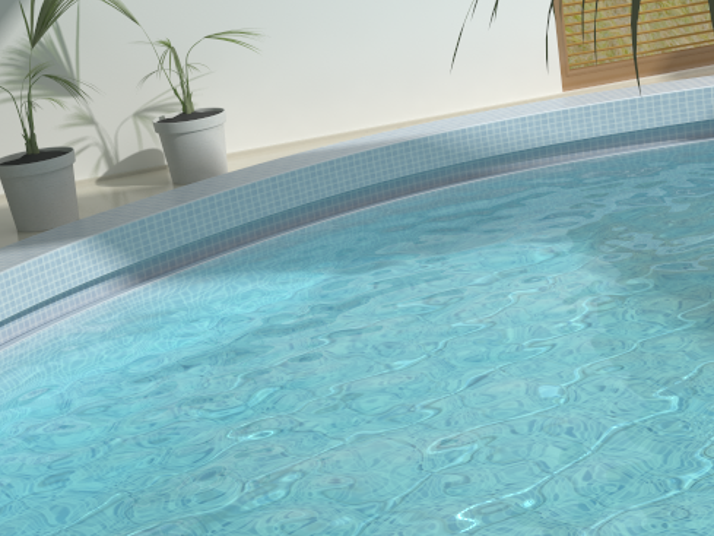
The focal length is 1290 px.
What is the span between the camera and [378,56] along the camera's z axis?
26.6 feet

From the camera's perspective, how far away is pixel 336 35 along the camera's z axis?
26.3ft

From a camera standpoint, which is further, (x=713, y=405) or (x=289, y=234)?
(x=289, y=234)

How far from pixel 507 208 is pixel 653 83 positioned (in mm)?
1692

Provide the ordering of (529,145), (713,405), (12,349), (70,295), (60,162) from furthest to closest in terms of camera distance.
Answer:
(529,145), (60,162), (70,295), (12,349), (713,405)

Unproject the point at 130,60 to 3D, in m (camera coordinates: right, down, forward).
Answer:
(-1.33, -1.23, 7.81)

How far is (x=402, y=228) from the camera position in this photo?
688 centimetres

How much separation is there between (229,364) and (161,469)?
92cm

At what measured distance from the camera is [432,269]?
6.10 m

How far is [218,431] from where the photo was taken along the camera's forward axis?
15.3ft

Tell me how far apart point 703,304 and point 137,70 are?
13.3 ft

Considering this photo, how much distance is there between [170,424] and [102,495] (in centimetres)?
54

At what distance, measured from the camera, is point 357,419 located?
456cm

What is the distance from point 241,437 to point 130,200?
2.99 metres

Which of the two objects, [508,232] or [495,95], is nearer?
[508,232]

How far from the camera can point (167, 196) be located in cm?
688

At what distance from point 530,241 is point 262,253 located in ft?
4.72

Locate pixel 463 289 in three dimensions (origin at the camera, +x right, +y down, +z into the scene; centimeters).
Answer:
(47, 10, 575)

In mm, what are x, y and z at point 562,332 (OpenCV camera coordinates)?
(810, 254, 5058)

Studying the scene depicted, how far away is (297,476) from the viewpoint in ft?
13.8

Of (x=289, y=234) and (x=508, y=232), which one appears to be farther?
(x=289, y=234)

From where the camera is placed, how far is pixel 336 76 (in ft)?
26.5

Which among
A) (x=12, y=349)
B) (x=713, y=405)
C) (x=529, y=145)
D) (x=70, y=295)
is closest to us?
(x=713, y=405)
